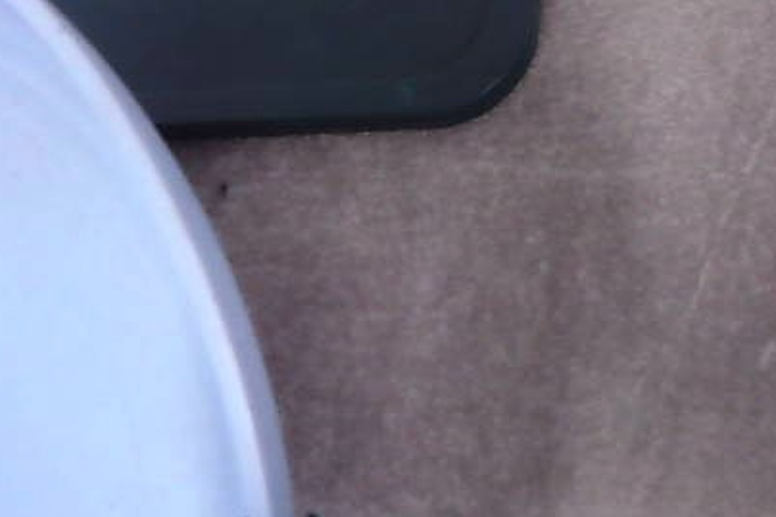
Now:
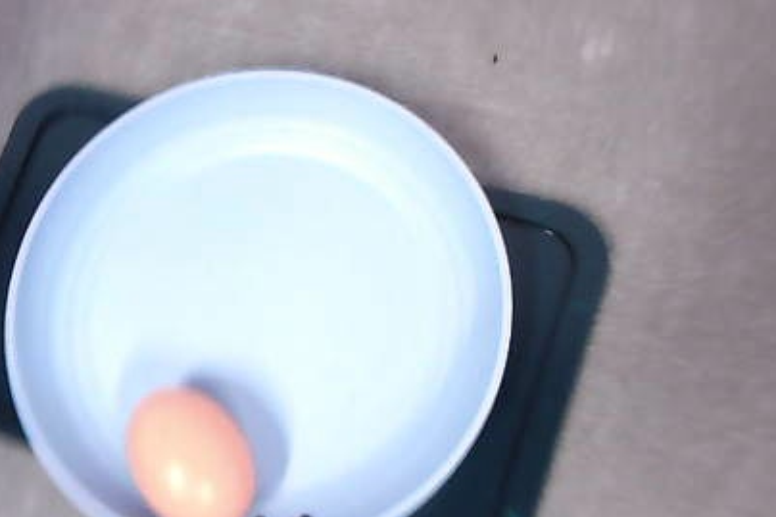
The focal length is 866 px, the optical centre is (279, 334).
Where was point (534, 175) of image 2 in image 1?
out of view
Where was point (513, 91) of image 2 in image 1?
out of view
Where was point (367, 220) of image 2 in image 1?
out of view
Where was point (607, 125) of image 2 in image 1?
out of view
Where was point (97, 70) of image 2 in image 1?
out of view
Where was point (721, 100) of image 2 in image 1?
out of view
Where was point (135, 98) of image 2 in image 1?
out of view
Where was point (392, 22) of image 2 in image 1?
out of view
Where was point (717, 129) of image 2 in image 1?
out of view
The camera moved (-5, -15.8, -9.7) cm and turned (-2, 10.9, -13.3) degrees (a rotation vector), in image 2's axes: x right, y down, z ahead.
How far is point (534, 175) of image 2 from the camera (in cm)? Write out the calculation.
Same point in image 1: out of view, so can't triangulate
Estimated depth ~ 36.1 cm
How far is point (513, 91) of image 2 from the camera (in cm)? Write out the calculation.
Same point in image 1: out of view, so can't triangulate
Estimated depth ~ 37.1 cm
